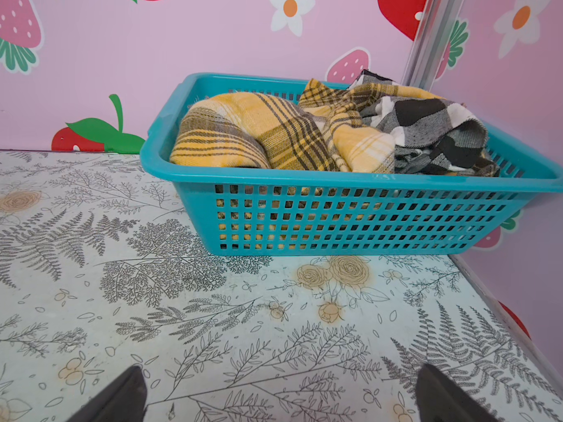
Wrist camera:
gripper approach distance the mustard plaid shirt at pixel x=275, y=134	20 cm
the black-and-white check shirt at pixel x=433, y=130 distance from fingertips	24 cm
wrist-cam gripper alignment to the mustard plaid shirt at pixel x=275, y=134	left: 0 cm and up: 4 cm
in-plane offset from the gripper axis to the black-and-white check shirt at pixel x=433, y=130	right: 14 cm and up: 5 cm
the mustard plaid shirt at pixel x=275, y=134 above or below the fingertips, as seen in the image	above
